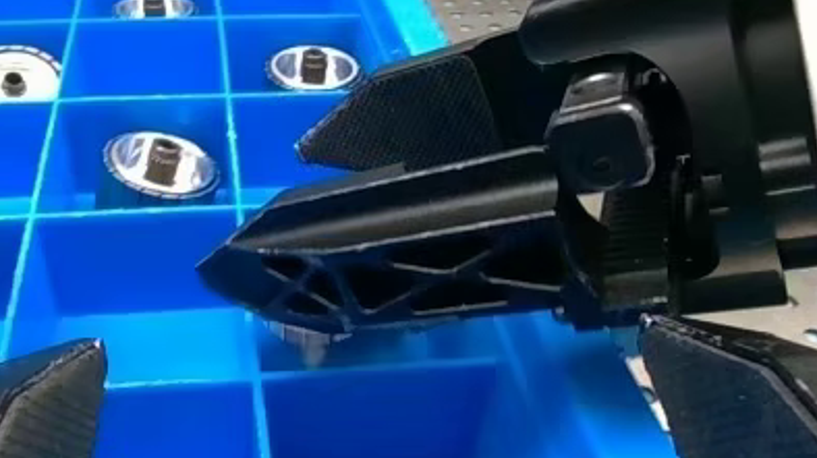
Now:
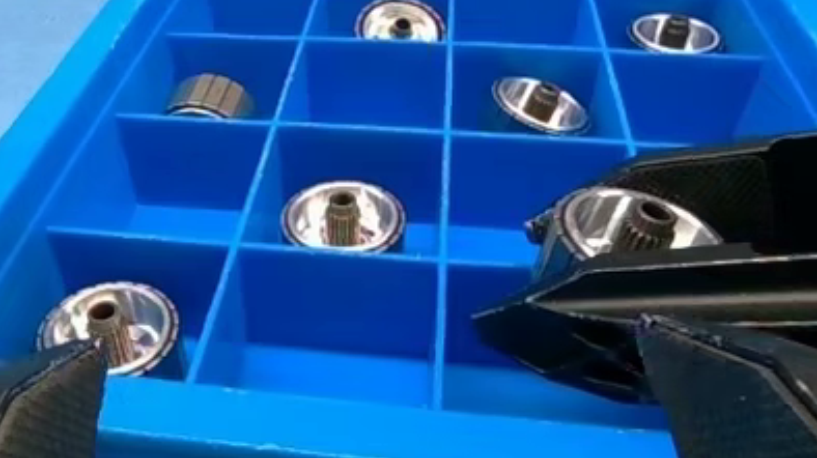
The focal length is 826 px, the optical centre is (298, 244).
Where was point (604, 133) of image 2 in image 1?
[229, 191]
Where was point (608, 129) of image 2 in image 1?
[231, 188]
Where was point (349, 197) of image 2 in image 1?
out of view
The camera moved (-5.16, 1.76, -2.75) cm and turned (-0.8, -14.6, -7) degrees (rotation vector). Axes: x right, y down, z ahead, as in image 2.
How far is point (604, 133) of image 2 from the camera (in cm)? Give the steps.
Same point in image 1: (229, 191)
Lens distortion: small
Without the rotation = (229, 191) rotated by (0.8, 14.6, 7) degrees = (448, 184)
Disparity in x = 448 − 604 = -156 px
Pixels from centre = 448 − 298 = 150 px
Depth = (focal length × move right − pixels from centre × move ahead) / disparity = (826 × (-5.16) − 150 × (-2.75)) / (-156) = (-4262.16 − (-412.5)) / (-156) = -3849.66 / (-156) = 24.7 cm
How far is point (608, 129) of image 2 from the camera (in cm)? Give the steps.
Same point in image 1: (231, 188)
Lens distortion: small
Without the rotation = (231, 188) rotated by (0.8, 14.6, 7) degrees = (451, 181)
Disparity in x = 451 − 608 = -157 px
Pixels from centre = 451 − 298 = 153 px
Depth = (focal length × move right − pixels from centre × move ahead) / disparity = (826 × (-5.16) − 153 × (-2.75)) / (-157) = (-4262.16 − (-420.75)) / (-157) = -3841.41 / (-157) = 24.5 cm
